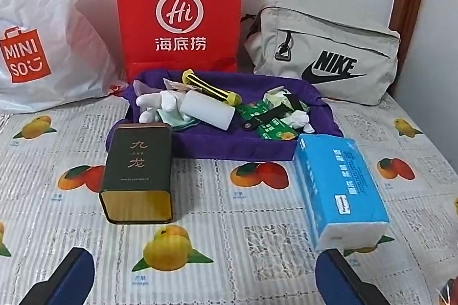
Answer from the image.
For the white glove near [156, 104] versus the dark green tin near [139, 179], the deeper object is the white glove.
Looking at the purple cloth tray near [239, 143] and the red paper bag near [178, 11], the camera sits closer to the purple cloth tray.
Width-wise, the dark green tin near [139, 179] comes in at 76 mm.
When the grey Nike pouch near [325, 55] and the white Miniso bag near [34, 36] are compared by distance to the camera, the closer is the white Miniso bag.
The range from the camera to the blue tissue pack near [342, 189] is 326 mm.
